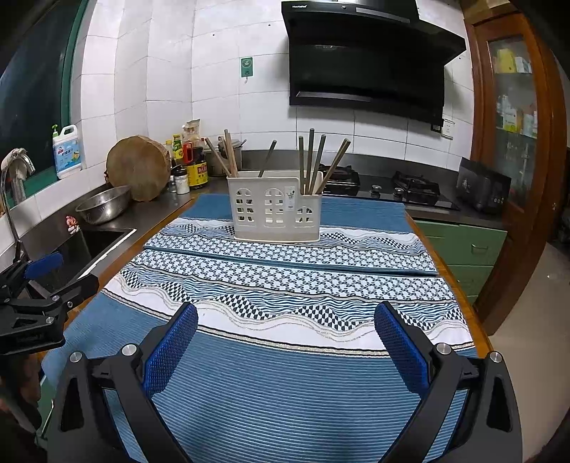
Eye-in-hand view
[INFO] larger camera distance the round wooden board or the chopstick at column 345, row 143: The round wooden board.
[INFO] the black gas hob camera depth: 93.1 centimetres.
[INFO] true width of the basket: 18.7 centimetres.
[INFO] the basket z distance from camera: 44.5 centimetres.
